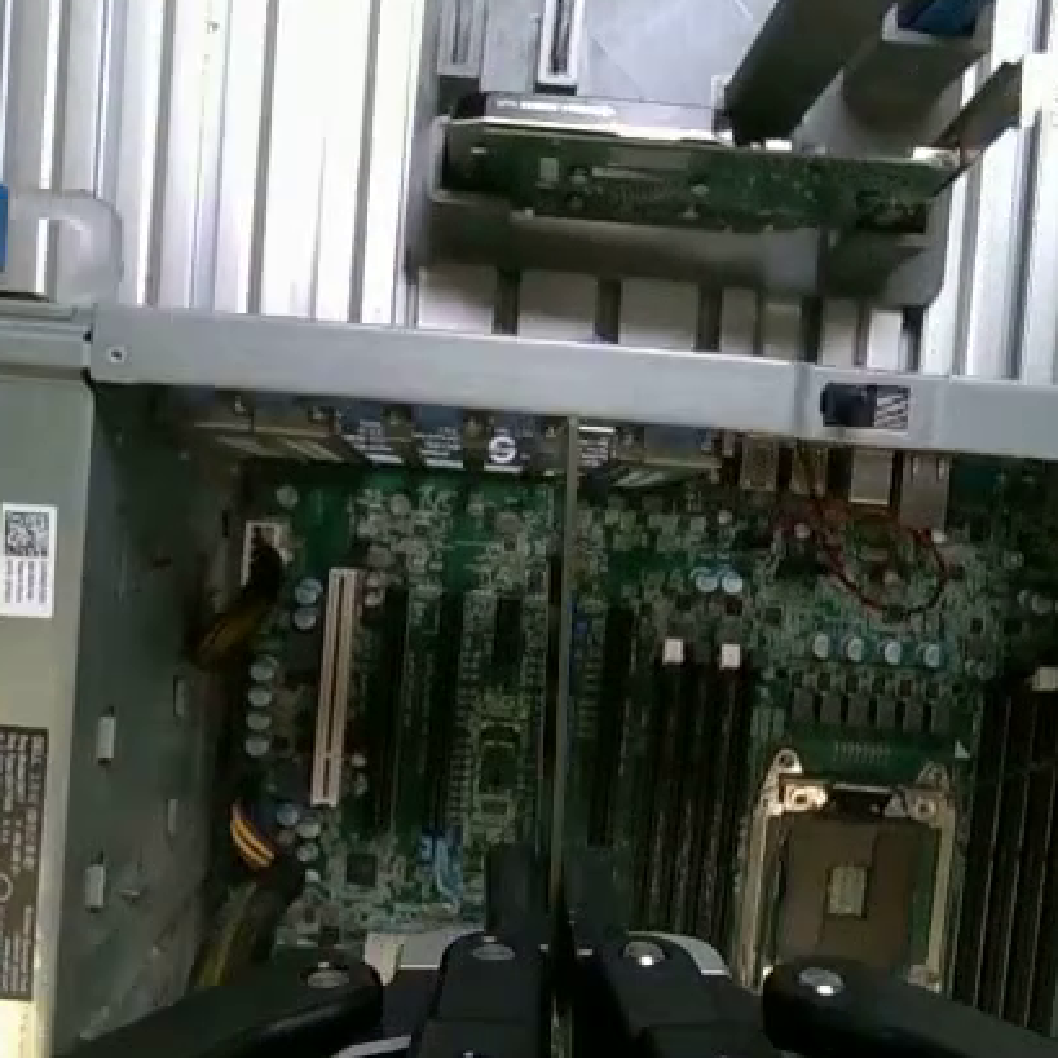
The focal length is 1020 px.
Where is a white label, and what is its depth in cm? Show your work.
Position in the image: (29, 526)
Endpoints: (24, 617), (28, 506)
Span in the image = sqrt((28 - 24)^2 + (617 - 506)^2) = 111 px
Actual span ≈ 2.5 cm
Distance from the camera = focal length * actual span / span in the image = 1020 * 2.5 / 111 = 23.0 cm
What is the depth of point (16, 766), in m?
0.234
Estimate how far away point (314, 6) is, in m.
0.390
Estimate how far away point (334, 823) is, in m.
0.382
